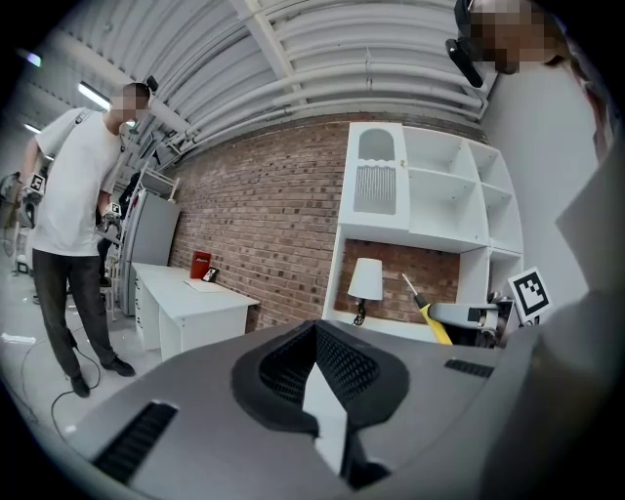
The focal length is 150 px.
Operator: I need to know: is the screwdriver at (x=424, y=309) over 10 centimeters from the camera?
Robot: Yes
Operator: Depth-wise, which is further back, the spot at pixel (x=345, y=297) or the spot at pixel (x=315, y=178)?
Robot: The spot at pixel (x=315, y=178)
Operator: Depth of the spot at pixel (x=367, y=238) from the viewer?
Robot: 79.6 centimeters
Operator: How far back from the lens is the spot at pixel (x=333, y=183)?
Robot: 100.9 centimeters
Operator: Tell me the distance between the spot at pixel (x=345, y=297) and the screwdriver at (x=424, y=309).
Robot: 69.3 centimeters
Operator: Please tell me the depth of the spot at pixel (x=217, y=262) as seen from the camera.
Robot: 121.0 centimeters
